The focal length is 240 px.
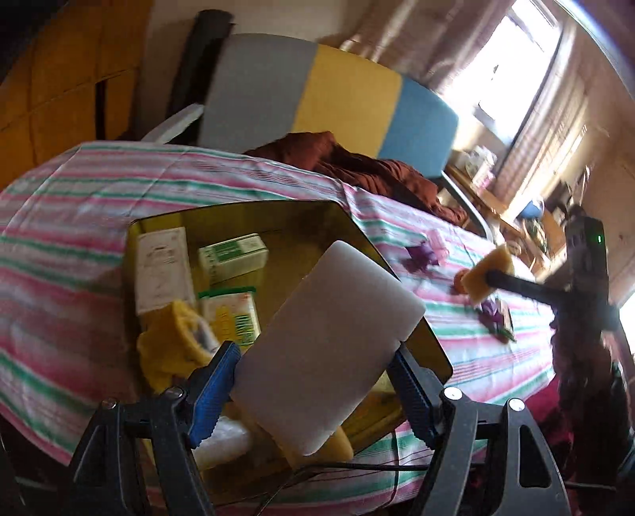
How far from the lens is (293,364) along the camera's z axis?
0.099 meters

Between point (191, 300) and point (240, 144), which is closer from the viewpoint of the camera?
point (191, 300)

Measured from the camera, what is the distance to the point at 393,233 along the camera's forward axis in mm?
436

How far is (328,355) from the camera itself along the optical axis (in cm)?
9.9

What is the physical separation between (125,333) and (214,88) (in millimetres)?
984

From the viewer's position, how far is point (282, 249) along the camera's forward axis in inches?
12.52

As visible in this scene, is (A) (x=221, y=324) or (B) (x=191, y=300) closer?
(B) (x=191, y=300)

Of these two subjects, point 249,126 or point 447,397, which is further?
point 249,126

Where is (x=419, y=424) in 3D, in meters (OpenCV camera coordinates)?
(0.037, 0.050, 0.067)

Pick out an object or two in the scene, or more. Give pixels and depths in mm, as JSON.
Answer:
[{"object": "gold rectangular box", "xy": [302, 222], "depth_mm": 338}, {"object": "white foam block", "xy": [326, 349], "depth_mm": 100}, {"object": "grey-yellow-blue chair", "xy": [318, 91], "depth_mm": 752}]

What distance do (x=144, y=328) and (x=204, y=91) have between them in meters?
1.020

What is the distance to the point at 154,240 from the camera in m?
0.203

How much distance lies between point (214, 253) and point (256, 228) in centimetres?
8.5

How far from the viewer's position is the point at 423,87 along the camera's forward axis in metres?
0.771

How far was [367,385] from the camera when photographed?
0.314ft

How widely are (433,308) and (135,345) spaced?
37.5 cm

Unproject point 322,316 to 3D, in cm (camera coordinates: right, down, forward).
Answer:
(0.4, 1.7, 10.5)

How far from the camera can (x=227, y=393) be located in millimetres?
92
